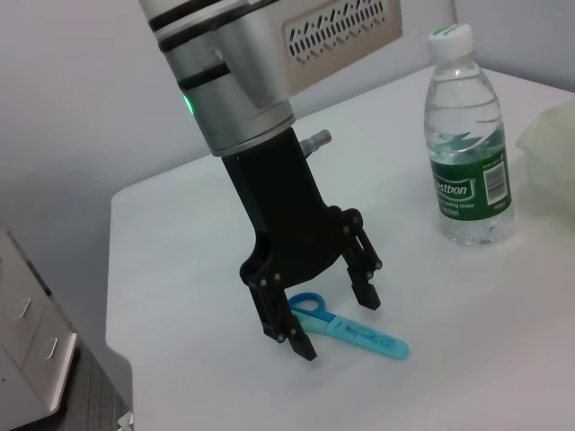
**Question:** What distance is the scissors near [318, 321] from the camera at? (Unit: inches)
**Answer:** 17.1 inches.

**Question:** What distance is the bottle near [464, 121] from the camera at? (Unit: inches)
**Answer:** 16.4 inches.

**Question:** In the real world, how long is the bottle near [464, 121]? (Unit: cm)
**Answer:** 17.9 centimetres.

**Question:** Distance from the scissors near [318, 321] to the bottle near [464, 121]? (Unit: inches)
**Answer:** 7.5 inches.

